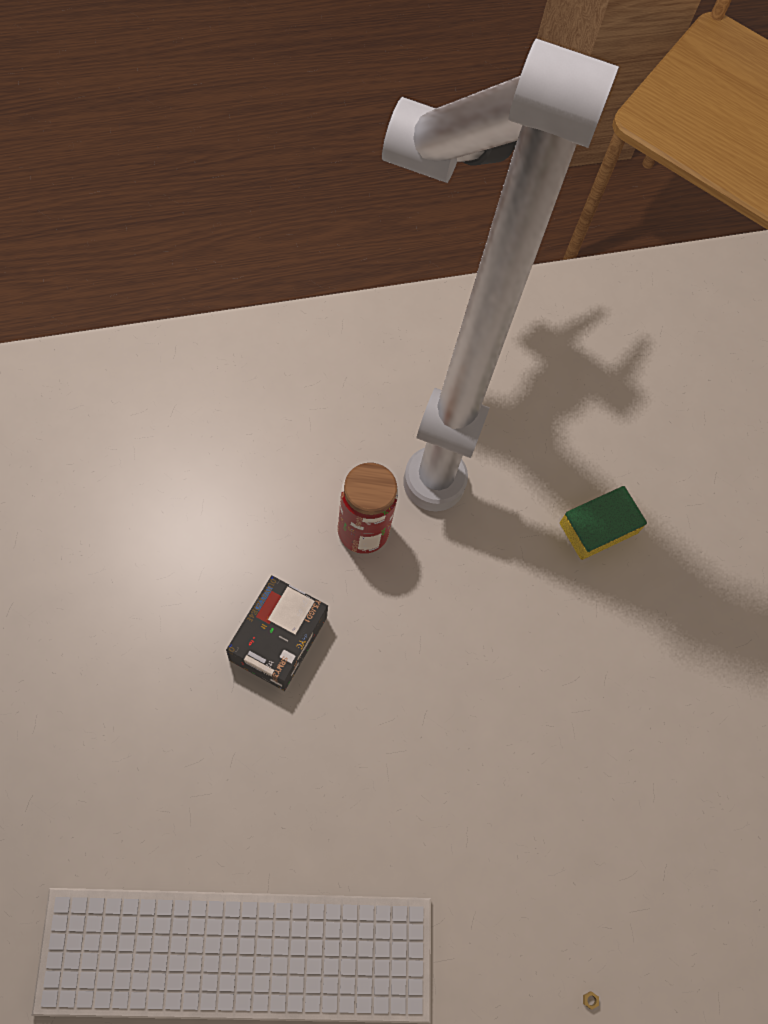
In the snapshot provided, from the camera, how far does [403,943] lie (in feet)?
3.765

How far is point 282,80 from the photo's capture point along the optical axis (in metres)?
2.592

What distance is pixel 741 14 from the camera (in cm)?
280.9

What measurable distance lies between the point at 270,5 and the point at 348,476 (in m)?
1.981

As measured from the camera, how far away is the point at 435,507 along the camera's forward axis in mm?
1348

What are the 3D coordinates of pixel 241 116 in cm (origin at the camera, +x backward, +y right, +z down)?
(-253.8, -35.7, -99.1)

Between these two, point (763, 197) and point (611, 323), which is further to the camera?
point (763, 197)

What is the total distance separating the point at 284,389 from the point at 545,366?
1.237 feet

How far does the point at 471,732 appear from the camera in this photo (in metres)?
1.259

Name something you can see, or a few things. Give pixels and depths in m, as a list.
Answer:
- jar (367,507): 1.196 m
- sponge (602,522): 1.336 m

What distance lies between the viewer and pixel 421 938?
115.1 centimetres

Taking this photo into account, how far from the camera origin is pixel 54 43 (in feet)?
8.455

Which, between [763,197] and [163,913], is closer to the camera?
[163,913]

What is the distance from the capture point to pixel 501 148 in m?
1.075

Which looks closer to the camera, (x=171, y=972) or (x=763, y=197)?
(x=171, y=972)

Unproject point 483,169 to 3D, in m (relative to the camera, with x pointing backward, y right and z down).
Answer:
(-2.537, 0.249, -0.857)

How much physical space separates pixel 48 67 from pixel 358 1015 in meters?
2.346

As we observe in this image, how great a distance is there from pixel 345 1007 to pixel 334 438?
0.704 meters
